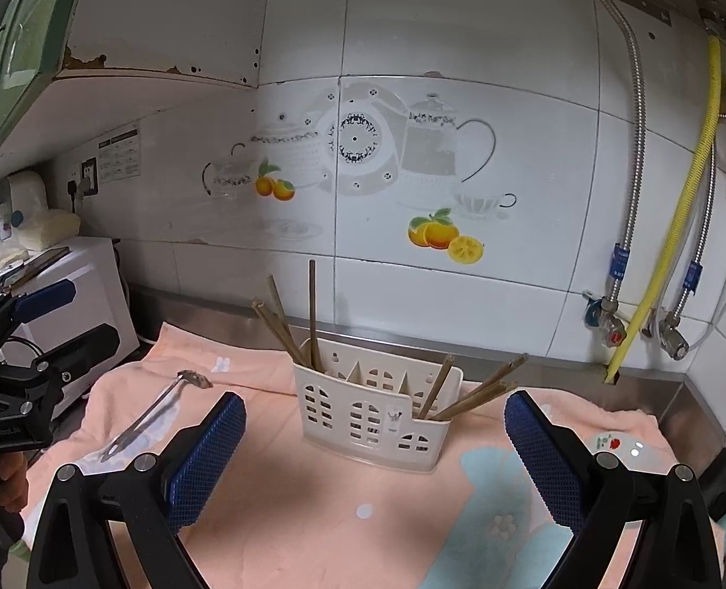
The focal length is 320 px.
Tell me the distance between the camera and the spot at (496,431). Answer in a sentence.
The depth is 435mm.
What distance is the white slotted utensil caddy at pixel (374,409) from the camera at? Tell me briefly.
Somewhere near 342mm.
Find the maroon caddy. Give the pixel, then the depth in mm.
I can't spot any maroon caddy.
The spot at (193,60) is how far from the spot at (550,302)? Tell me briefly.
Somewhere around 534mm.
Point to the metal spoon.
(193,378)
